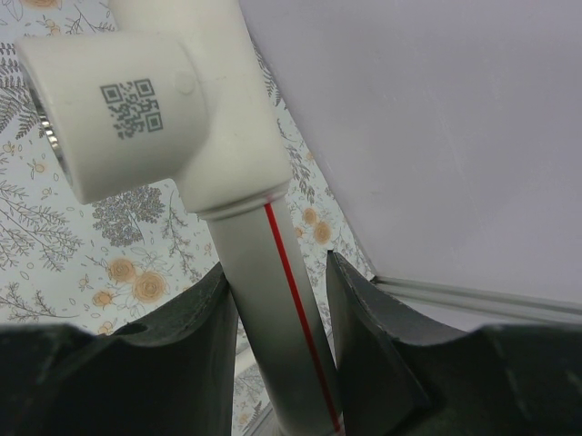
Question: I'm trying to figure out if the point at (446, 133) or the point at (442, 399) is closer to the camera. Which?
a. the point at (442, 399)
b. the point at (446, 133)
Answer: a

Question: I'm trying to figure out if the point at (426, 326) or the point at (156, 257) is closer to the camera. Which?
a. the point at (426, 326)
b. the point at (156, 257)
Answer: a

Question: I'm trying to figure out if the point at (178, 69) or the point at (505, 192) is closer to the camera. Which?
a. the point at (505, 192)
b. the point at (178, 69)
Answer: b

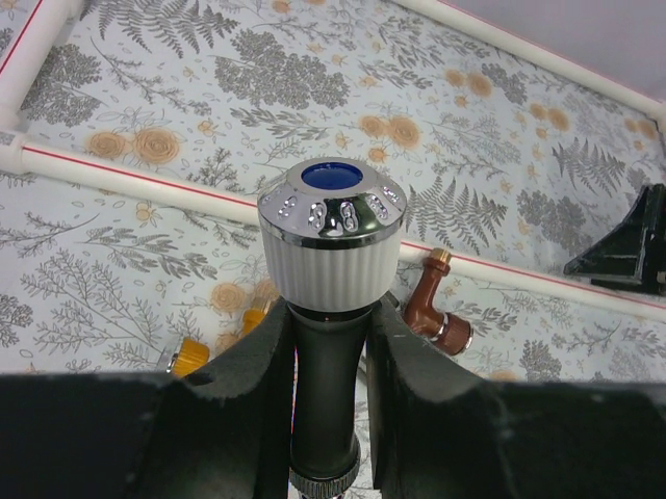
Question: I'm trying to figure out if the point at (383, 215) or the point at (196, 364) is closer to the camera. Which?
a. the point at (196, 364)
b. the point at (383, 215)
Answer: b

Question: I'm trying to figure out if the point at (590, 226) or the point at (305, 103) is closer to the camera. Which?
a. the point at (305, 103)
b. the point at (590, 226)
Answer: a

